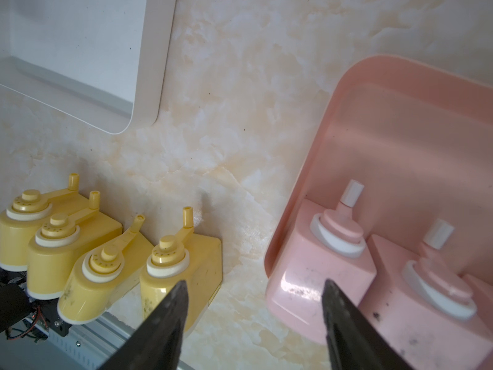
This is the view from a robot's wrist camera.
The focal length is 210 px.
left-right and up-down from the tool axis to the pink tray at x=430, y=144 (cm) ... right 13.7 / up 3.7
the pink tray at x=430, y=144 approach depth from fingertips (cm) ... 9.5
